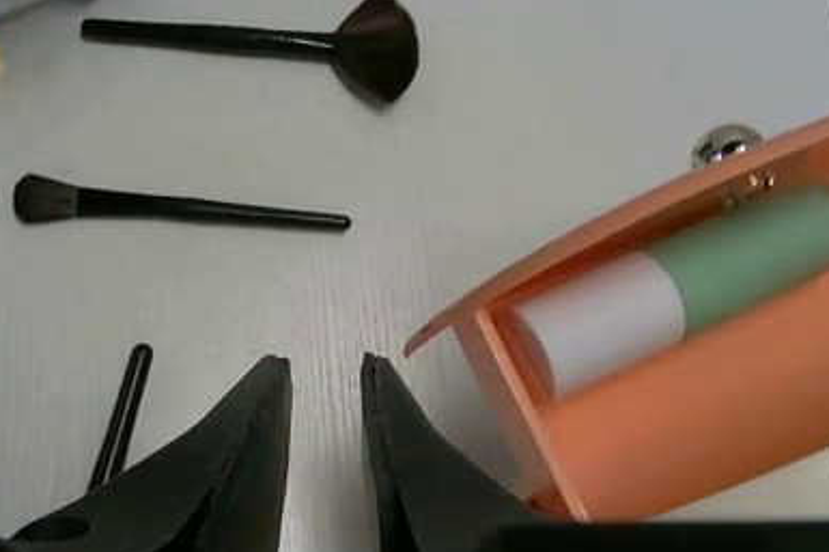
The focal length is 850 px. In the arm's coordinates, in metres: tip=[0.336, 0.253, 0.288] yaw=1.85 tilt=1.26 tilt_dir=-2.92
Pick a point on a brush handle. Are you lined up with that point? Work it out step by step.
Brush handle: at (132, 33)
Spot straight below the gripper: (249, 524)
Gap right in the image ≈ -0.079 m
Gap up in the image ≈ 0.259 m
Image right, in the arm's axes = (cos(yaw), sin(yaw)) = (cos(1.85), sin(1.85)) = (-0.276, 0.961)
Image up, in the arm's axes = (-sin(yaw), cos(yaw)) = (-0.961, -0.276)
Move = gap right × image right + gap up × image up = -0.079 × (-0.276, 0.961) + 0.259 × (-0.961, -0.276) = (-0.227, -0.147) m
Target = tip + move = (0.336, 0.253) + (-0.227, -0.147) = (0.109, 0.106) m
Distance to move = √((-0.227)² + (-0.147)²) = 0.270 m
Lined up (within 0.02 m)? 0.270 ≥ 0.02, so no
